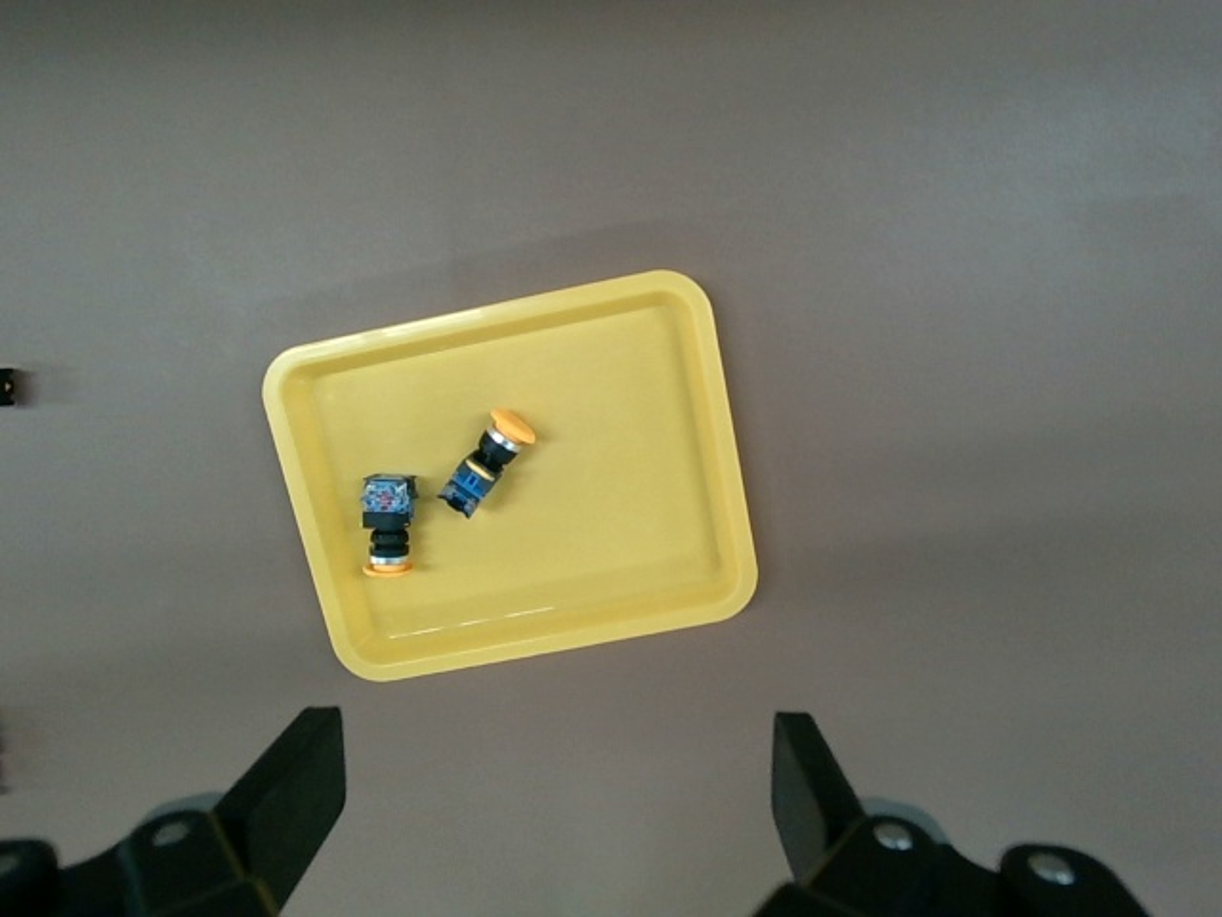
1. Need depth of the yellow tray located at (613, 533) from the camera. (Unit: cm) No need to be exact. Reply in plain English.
About 58 cm.
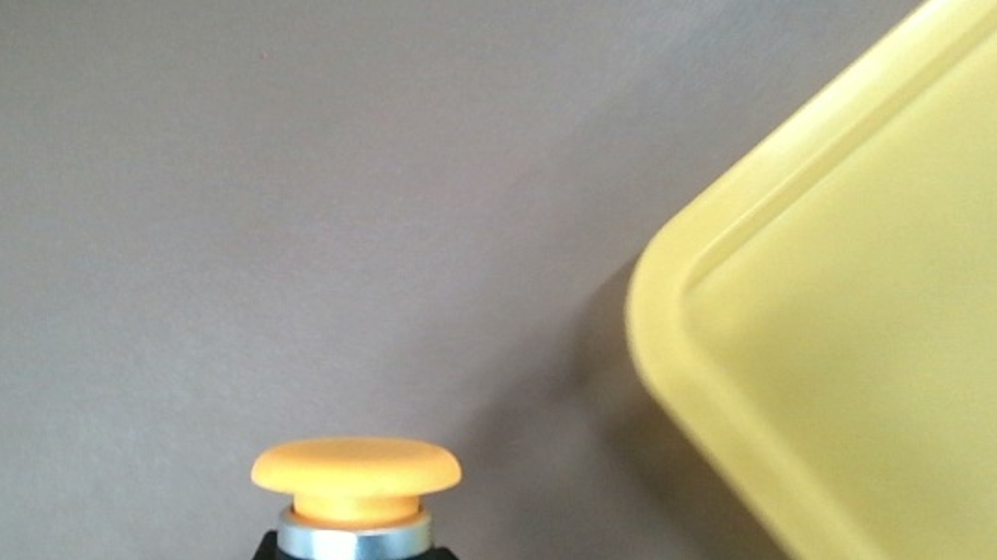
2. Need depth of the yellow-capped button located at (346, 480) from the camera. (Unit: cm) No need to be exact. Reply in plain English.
About 12 cm.
